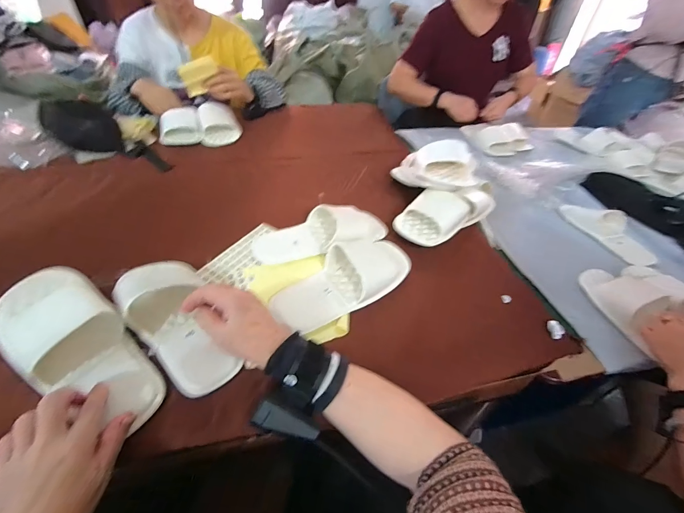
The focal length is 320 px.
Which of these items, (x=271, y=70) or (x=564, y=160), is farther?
(x=271, y=70)

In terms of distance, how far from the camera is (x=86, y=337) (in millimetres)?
361

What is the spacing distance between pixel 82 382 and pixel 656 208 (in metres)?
1.19

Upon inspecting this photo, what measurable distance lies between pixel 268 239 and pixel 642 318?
67.6 cm

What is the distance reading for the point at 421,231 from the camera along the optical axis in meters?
0.56

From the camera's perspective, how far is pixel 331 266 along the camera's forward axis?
1.640 ft

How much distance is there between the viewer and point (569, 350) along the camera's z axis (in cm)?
45.2

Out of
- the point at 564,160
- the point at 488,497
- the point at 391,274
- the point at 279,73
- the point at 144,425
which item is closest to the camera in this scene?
the point at 488,497

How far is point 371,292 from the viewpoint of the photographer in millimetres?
447

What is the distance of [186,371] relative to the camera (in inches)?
14.46

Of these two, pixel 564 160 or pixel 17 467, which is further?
pixel 564 160

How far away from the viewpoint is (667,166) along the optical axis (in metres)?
1.16

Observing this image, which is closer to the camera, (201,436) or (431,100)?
(201,436)

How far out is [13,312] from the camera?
14.28 inches

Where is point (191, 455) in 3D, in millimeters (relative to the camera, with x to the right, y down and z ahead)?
(-174, 230, 370)

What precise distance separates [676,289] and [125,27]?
1558mm

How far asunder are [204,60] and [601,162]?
4.237 feet

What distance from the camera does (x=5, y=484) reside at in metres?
0.26

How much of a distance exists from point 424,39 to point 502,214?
933 millimetres

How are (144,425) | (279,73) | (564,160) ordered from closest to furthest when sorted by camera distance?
(144,425), (564,160), (279,73)

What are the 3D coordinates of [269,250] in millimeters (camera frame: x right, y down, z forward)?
(-119, -10, 528)

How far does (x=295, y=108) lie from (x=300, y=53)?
1.14m

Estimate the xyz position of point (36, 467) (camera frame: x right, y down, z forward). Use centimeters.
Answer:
(-25.0, 17.2, 26.2)
